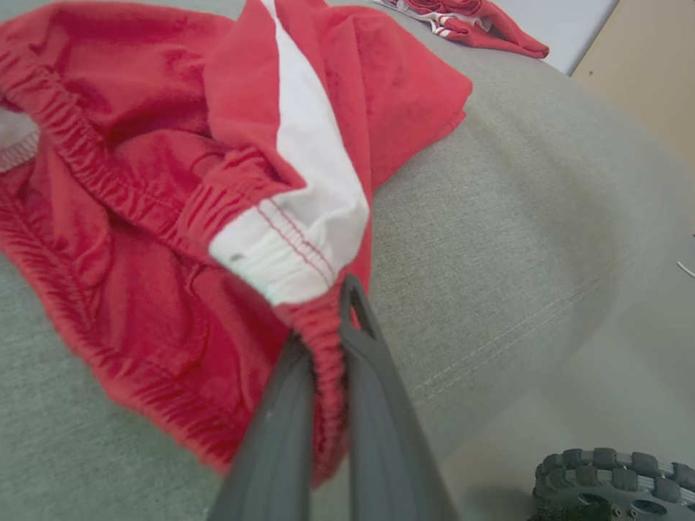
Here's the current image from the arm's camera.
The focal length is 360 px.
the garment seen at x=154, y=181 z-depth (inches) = 5.7
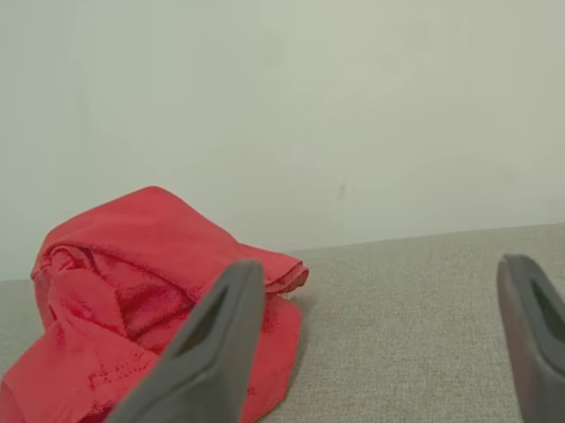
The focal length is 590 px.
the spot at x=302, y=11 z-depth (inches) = 23.9
